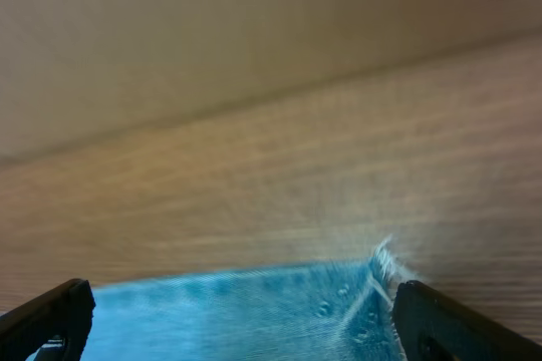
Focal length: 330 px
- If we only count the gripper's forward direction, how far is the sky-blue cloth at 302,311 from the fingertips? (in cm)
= 3.9
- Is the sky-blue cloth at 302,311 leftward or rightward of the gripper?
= right
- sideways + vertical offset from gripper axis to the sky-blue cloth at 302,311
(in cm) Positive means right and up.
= 2.7, -4.6
